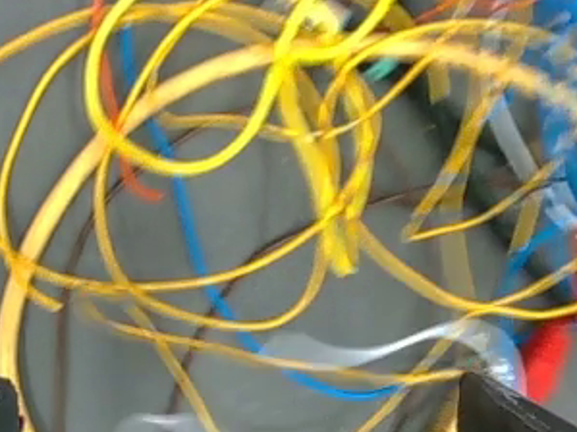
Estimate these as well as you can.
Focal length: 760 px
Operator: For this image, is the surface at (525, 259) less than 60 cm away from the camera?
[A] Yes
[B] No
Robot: [A] Yes
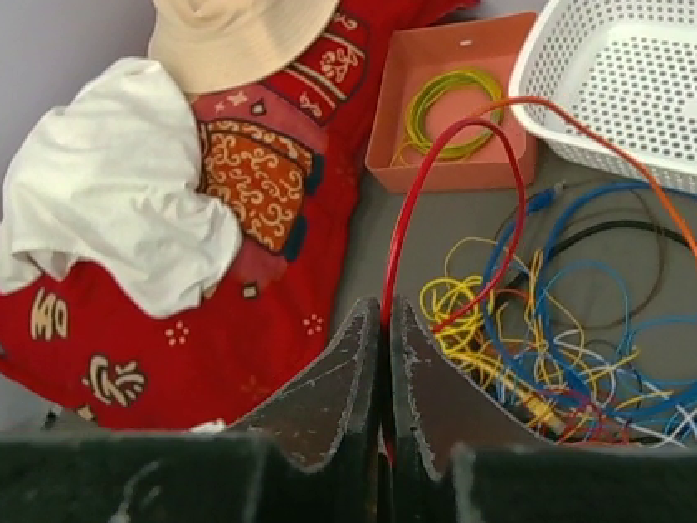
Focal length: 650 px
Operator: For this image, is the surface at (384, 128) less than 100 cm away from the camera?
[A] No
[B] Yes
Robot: [B] Yes
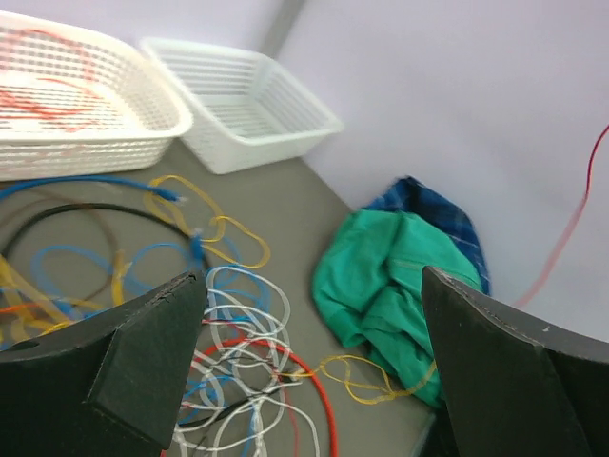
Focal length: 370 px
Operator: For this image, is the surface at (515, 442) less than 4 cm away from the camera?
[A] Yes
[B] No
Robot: [B] No
